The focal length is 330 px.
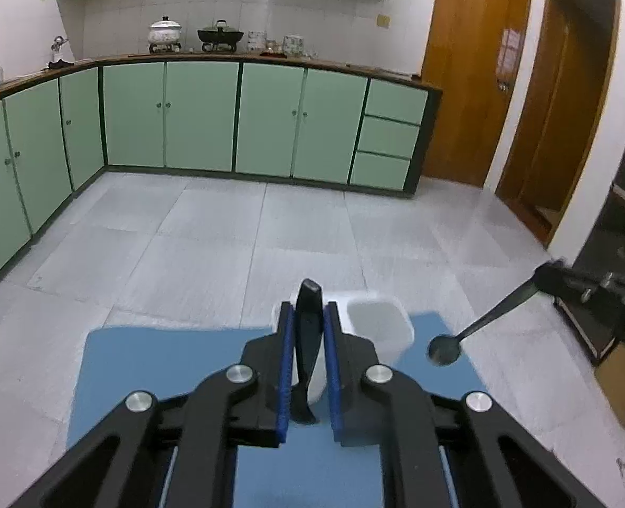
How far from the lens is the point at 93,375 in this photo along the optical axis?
33.8cm

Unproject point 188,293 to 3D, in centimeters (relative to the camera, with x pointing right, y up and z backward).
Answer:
(-47.1, -15.6, -116.8)

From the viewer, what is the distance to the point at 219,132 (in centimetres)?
180.3

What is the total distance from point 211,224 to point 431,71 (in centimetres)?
194.5

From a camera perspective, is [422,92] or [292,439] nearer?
[292,439]

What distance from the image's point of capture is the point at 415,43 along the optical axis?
194.0 cm

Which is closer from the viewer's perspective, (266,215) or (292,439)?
(292,439)

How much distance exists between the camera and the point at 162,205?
1.63 m

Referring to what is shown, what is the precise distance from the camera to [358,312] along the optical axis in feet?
1.20

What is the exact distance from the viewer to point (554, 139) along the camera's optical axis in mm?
2207

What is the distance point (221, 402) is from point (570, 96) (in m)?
3.29

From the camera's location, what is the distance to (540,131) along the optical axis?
7.217ft

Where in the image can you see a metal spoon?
[446,350]

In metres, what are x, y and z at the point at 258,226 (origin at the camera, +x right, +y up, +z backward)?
(-0.272, 0.138, -1.613)

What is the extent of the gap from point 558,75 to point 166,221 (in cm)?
316.7

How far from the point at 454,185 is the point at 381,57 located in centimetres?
123.8

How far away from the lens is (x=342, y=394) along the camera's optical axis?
0.07 meters

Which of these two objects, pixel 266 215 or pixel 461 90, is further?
pixel 461 90

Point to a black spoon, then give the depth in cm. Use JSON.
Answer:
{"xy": [308, 342], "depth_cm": 12.0}
